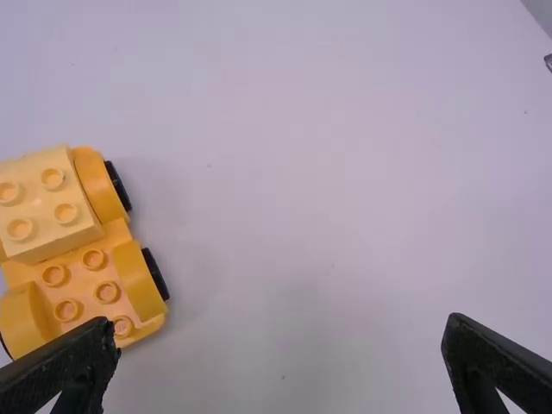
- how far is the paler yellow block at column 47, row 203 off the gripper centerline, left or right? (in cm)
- left: 9.2 centimeters
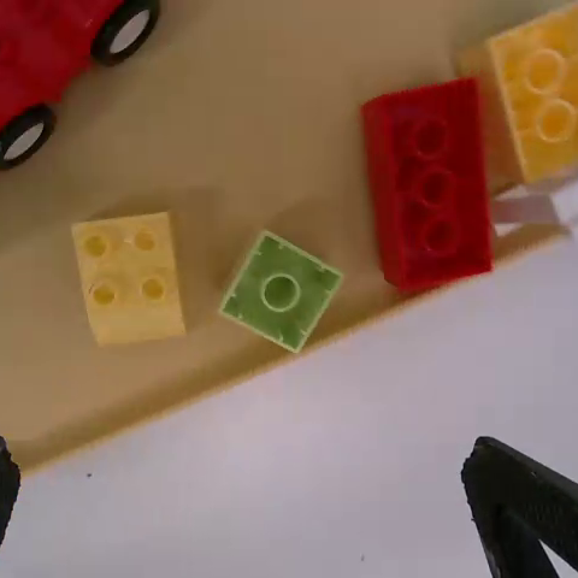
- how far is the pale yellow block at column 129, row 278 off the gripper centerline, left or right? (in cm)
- left: 3.7 centimeters
